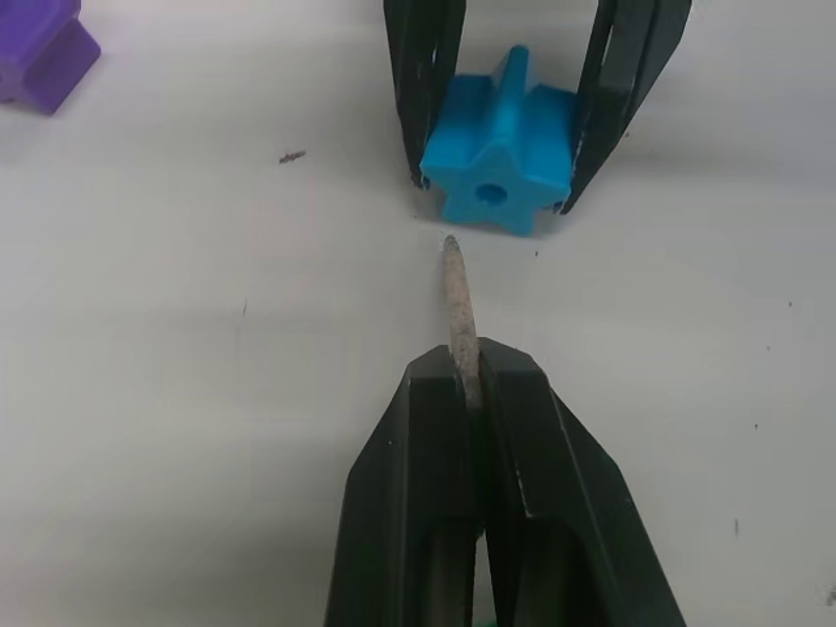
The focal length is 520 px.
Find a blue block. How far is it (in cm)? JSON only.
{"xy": [498, 153], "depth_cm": 10.6}
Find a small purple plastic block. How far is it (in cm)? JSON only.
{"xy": [47, 51], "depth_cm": 15.2}
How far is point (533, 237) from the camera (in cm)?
12.8
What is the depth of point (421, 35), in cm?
10.8
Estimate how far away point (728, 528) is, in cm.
9.5
